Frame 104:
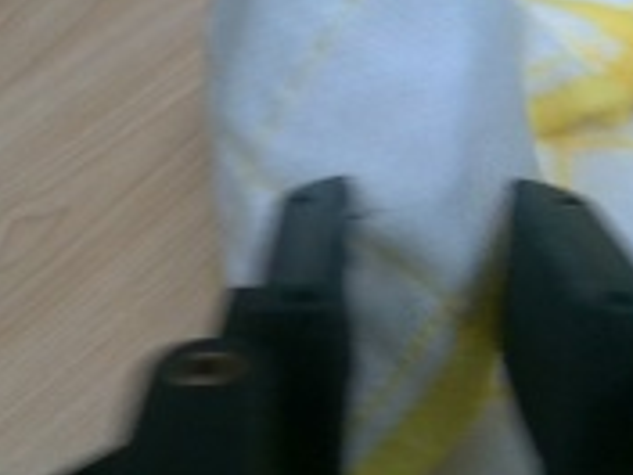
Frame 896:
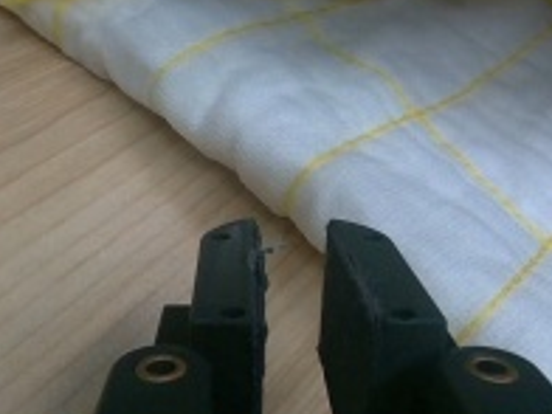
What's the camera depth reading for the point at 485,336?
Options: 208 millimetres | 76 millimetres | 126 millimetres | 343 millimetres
126 millimetres
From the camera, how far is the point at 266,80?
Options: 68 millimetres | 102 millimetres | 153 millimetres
153 millimetres
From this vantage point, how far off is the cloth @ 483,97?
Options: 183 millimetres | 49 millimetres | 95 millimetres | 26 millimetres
183 millimetres
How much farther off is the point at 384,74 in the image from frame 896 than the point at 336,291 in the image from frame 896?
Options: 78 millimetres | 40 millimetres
78 millimetres
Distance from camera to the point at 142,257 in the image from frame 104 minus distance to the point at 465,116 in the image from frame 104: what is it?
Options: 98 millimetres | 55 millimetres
55 millimetres
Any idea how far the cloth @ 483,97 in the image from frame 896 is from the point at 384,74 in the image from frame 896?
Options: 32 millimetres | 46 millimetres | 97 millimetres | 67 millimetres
32 millimetres
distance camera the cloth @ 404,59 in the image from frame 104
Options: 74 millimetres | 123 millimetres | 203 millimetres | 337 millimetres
123 millimetres
